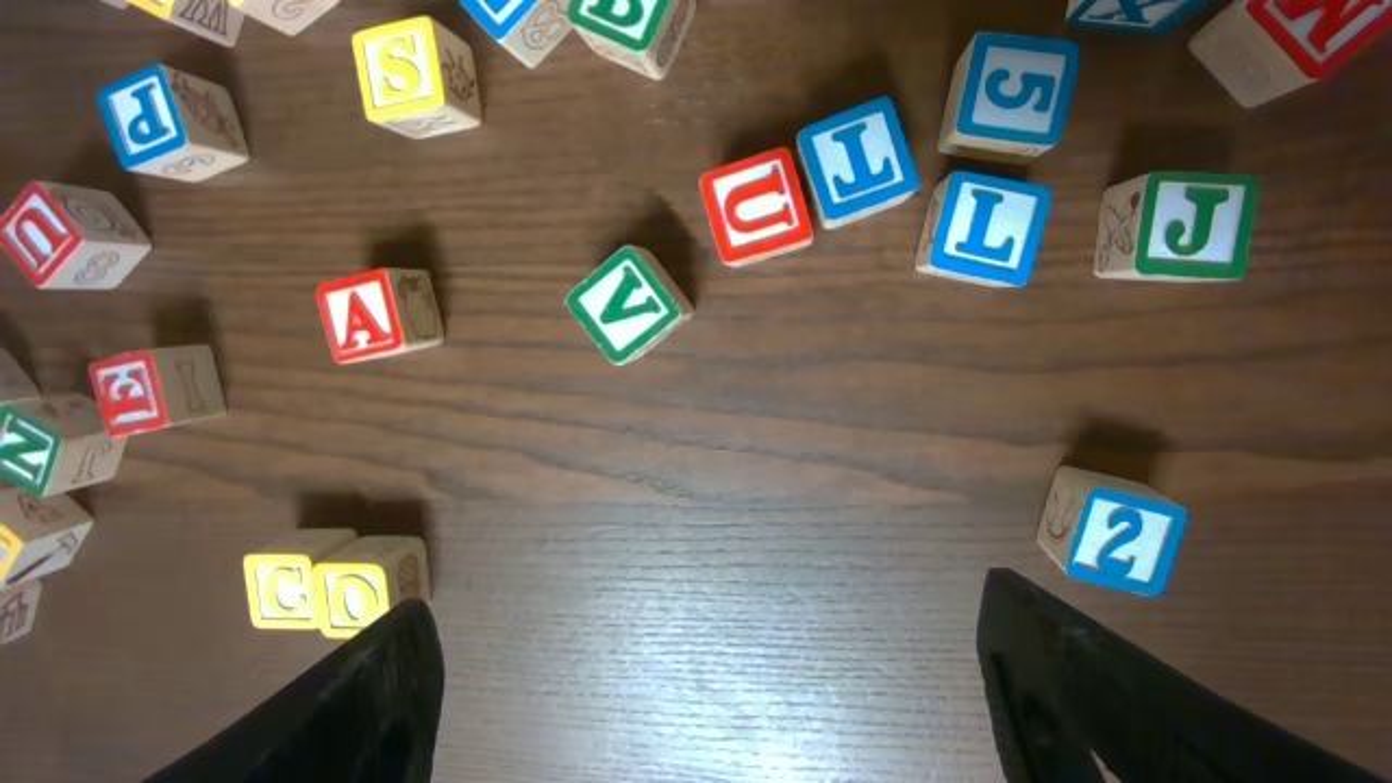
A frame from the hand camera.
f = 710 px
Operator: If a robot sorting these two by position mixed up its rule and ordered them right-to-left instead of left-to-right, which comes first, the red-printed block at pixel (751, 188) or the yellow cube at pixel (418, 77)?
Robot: The red-printed block
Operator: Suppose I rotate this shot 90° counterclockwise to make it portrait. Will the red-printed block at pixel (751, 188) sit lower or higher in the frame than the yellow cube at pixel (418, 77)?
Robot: Higher
